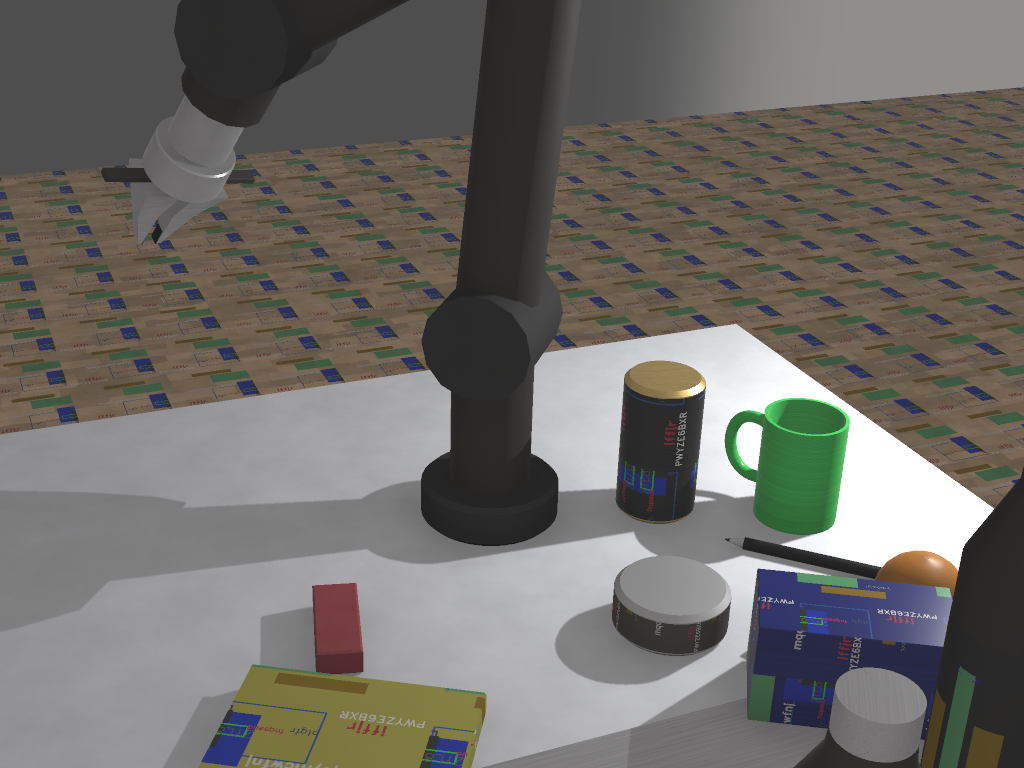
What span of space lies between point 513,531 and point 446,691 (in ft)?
0.689

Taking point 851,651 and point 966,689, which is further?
point 851,651

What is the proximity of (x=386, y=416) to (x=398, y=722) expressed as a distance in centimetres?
46.3

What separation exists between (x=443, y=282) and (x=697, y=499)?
2951 mm

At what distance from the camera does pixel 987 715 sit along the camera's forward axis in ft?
2.563

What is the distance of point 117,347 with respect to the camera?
3.632 m

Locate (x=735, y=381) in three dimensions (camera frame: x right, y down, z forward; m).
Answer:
(0.225, -0.003, 1.419)

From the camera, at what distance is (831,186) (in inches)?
199.06

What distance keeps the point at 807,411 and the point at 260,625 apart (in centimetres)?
48.2

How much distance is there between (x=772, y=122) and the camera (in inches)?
229.29

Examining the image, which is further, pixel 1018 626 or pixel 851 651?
pixel 851 651

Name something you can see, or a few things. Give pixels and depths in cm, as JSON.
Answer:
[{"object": "pen", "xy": [806, 557], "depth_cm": 111.2}, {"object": "box", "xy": [837, 640], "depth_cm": 90.2}]

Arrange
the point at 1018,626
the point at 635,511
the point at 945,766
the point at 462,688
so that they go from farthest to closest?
the point at 635,511
the point at 462,688
the point at 945,766
the point at 1018,626

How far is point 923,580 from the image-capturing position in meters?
0.989

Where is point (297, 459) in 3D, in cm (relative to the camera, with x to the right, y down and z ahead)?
(-18.9, 6.7, 124.7)

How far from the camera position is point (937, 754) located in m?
0.819

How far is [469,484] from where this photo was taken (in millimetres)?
1130

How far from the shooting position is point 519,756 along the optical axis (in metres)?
0.903
